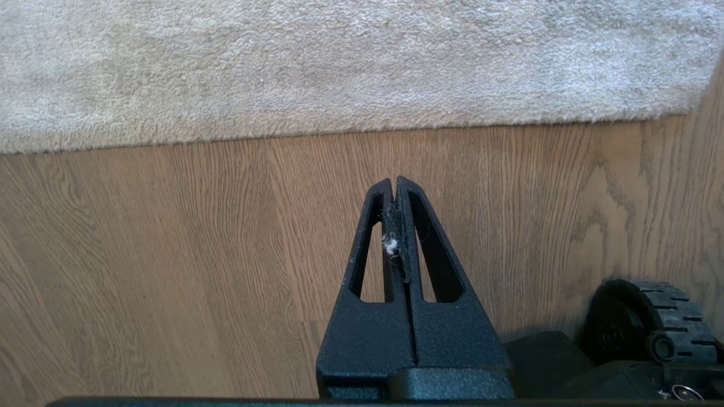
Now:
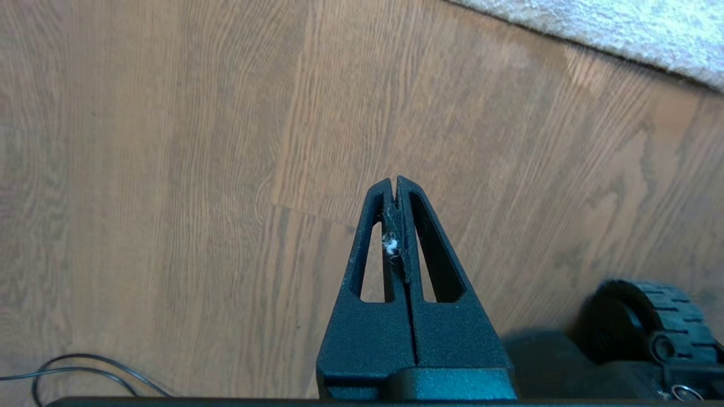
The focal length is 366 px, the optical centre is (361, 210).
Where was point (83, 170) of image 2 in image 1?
[150, 336]
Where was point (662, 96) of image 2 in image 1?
[603, 134]
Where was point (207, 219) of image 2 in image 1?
[253, 344]
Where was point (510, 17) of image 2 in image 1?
[434, 125]
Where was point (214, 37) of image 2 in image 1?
[208, 216]
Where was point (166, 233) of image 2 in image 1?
[226, 363]
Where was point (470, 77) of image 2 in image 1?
[421, 178]
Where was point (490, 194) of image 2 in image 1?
[479, 260]
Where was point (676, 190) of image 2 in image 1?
[656, 203]
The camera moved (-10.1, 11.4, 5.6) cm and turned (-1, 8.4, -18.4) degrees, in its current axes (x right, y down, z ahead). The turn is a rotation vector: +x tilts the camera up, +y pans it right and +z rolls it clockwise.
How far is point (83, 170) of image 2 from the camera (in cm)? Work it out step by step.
In image 1: (150, 336)
Lens distortion: small
With the camera's turn undone = (150, 336) rotated by (1, -8.4, 18.4) degrees = (41, 253)
Disparity in y = 253 − 170 = 83 px
Pixels from centre = 253 − 210 = 43 px
Depth = (focal length × move down − pixels from centre × move ahead) ÷ disparity = (366 × 11.4 − 43 × 5.6) ÷ 83 = (4172.4 − 240.8) ÷ 83 = 3931.6 ÷ 83 = 47.4 cm
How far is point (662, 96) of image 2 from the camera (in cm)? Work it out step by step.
In image 1: (603, 134)
Lens distortion: small
With the camera's turn undone = (603, 134) rotated by (1, -8.4, 18.4) degrees = (545, 200)
Disparity in x = 545 − 662 = -117 px
Pixels from centre = 545 − 361 = 184 px
Depth = (focal length × move right − pixels from centre × move ahead) ÷ disparity = (366 × (-10.1) − 184 × 5.6) ÷ (-117) = (-3696.6 − 1030.4) ÷ (-117) = -4727 ÷ (-117) = 40.4 cm
